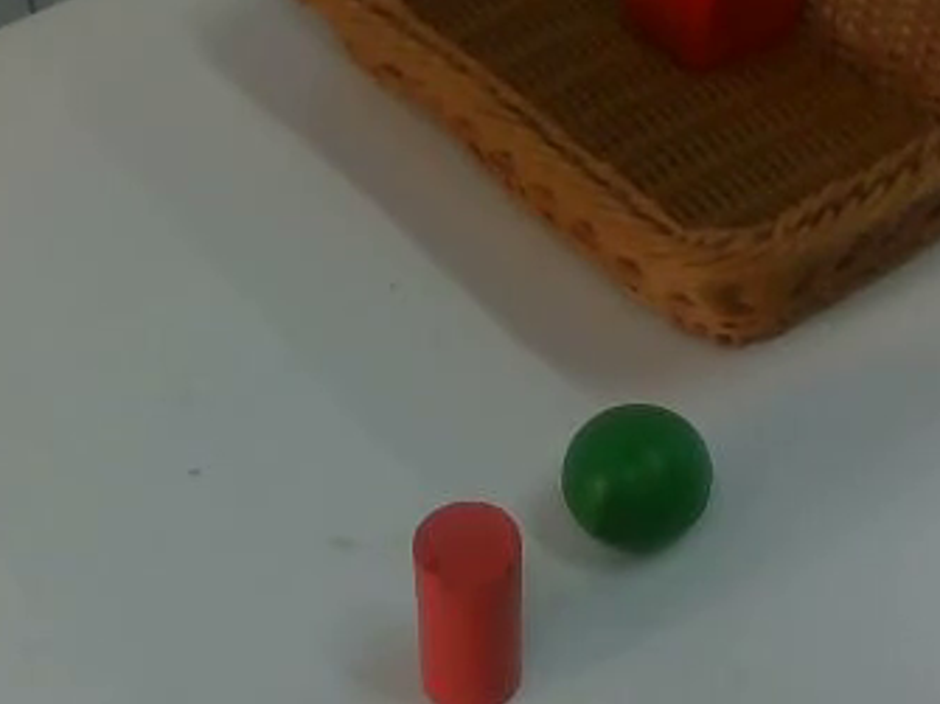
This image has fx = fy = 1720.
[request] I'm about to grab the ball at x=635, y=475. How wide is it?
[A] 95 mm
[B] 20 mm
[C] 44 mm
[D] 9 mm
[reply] [C]
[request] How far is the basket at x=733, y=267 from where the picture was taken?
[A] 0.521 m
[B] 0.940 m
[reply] [A]
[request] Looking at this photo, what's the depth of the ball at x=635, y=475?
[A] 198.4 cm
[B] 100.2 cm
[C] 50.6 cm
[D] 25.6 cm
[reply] [C]
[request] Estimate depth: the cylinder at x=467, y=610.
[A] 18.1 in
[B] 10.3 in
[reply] [A]
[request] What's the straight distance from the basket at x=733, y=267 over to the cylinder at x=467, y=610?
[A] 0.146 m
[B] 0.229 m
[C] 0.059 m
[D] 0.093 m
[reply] [A]
